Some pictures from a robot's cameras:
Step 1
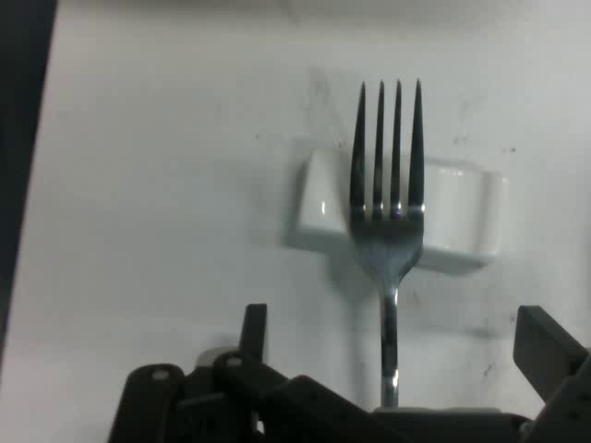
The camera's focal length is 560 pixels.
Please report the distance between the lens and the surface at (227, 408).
Roughly 12.3 cm
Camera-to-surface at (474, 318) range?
Roughly 23.0 cm
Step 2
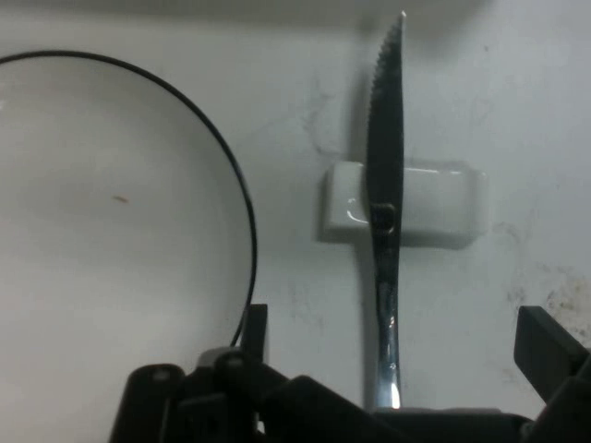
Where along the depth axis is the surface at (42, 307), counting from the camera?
Roughly 25.7 cm
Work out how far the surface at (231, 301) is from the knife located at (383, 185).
Roughly 8.6 cm
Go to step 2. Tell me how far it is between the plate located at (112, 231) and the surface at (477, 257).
Roughly 17.2 cm
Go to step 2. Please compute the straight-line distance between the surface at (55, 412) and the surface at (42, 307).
Roughly 4.7 cm
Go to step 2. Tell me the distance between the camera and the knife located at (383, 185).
Roughly 24.9 cm
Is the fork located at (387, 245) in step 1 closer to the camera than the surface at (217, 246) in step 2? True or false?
True
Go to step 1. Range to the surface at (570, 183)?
Roughly 24.1 cm
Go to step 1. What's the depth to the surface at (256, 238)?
Roughly 24.1 cm
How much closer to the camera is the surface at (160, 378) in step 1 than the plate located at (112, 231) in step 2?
14.2 cm
